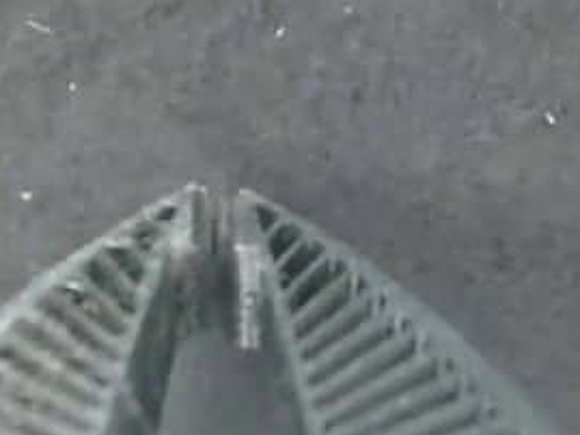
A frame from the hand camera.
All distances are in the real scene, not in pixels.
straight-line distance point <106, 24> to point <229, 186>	29 mm.
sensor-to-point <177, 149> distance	141 mm.
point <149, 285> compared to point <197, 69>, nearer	Point <149, 285>.
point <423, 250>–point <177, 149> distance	38 mm.
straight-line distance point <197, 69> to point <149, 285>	41 mm.
